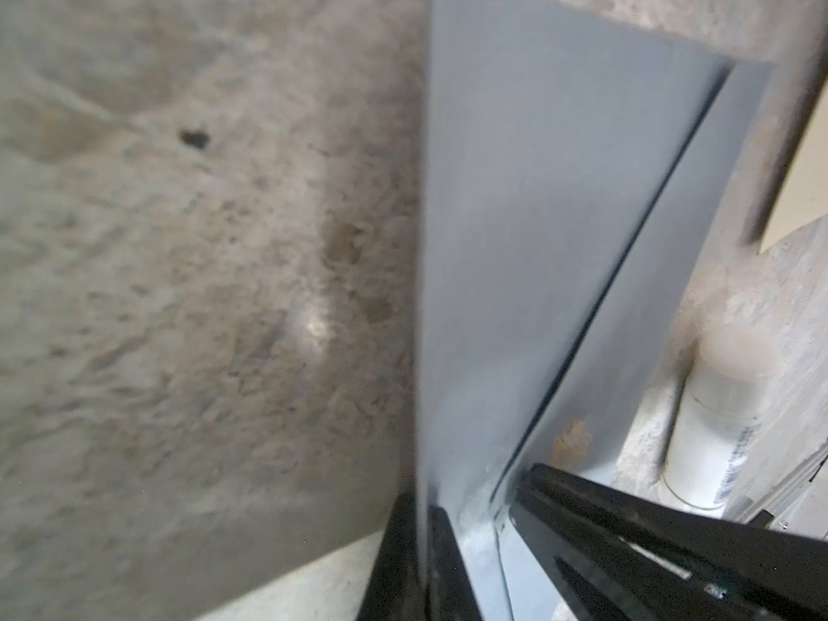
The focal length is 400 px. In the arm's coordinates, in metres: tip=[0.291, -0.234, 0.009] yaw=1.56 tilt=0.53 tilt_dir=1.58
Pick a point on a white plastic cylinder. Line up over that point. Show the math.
White plastic cylinder: at (735, 370)
Going straight down, the gripper lands at: (398, 507)
Offset right in the picture: about 0.125 m
Offset up in the picture: about 0.000 m
Picture right, in the arm's axes = (cos(yaw), sin(yaw)) = (cos(1.56), sin(1.56)) = (0.011, 1.000)
Picture up, in the arm's axes = (-sin(yaw), cos(yaw)) = (-1.000, 0.011)
Move = offset right * picture right + offset up * picture up = 0.125 * (0.011, 1.000) + 0.000 * (-1.000, 0.011) = (0.001, 0.125) m
Target = tip + move = (0.291, -0.234) + (0.001, 0.125) = (0.292, -0.109) m
Length of the move = sqrt(0.001^2 + 0.125^2) = 0.125 m
Lined up before moving (within 0.02 m)? 0.125 >= 0.02, so no
